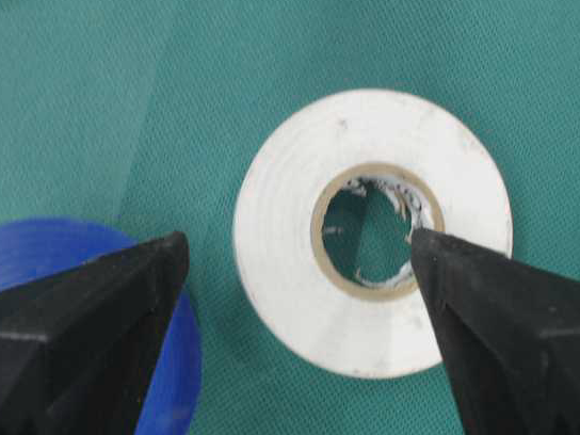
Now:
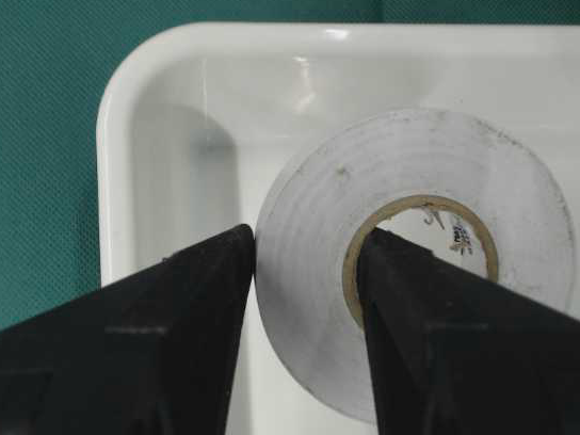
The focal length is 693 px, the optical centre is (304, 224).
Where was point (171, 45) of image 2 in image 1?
out of view
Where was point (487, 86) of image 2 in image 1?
out of view
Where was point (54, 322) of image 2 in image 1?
on the gripper
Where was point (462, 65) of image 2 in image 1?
out of view
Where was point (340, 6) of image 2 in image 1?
out of view
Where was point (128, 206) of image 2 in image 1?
out of view
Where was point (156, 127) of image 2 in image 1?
out of view
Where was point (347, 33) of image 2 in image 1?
out of view
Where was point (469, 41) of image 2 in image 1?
out of view
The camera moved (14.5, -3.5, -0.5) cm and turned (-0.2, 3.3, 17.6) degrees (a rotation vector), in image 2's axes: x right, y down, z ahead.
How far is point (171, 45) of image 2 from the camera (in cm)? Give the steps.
Same point in image 1: out of view, so can't triangulate
Depth ≈ 19.5 cm
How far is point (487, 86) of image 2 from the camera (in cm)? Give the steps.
Same point in image 1: out of view, so can't triangulate
Depth ≈ 23.2 cm
